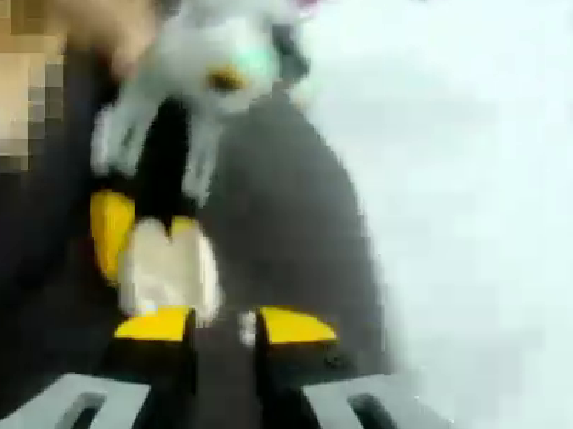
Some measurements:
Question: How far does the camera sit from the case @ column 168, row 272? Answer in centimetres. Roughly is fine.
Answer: 16 cm.

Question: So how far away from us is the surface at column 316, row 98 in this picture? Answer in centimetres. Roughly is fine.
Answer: That's 123 cm.

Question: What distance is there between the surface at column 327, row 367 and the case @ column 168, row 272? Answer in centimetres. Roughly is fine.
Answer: Straight line: 12 cm.

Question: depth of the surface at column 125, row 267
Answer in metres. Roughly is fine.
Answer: I'd say 0.15 m.

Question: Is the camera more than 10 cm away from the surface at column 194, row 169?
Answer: Yes.

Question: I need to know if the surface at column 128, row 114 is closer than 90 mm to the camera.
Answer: No.

